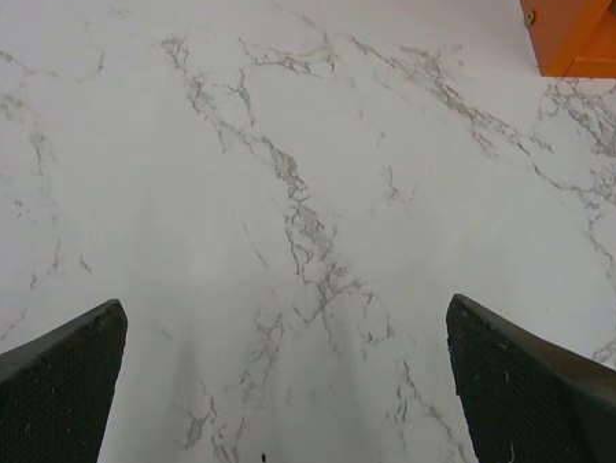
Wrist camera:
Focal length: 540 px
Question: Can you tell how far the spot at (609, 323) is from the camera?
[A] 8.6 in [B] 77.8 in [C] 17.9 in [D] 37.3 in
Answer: A

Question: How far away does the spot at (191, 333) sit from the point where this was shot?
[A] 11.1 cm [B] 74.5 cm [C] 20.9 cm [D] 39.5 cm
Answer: C

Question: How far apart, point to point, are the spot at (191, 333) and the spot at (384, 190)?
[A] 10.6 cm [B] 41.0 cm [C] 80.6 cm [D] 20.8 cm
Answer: A

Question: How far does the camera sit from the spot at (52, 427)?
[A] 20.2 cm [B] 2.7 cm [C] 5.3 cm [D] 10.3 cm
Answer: D

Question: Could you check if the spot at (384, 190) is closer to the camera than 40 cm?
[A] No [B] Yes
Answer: B

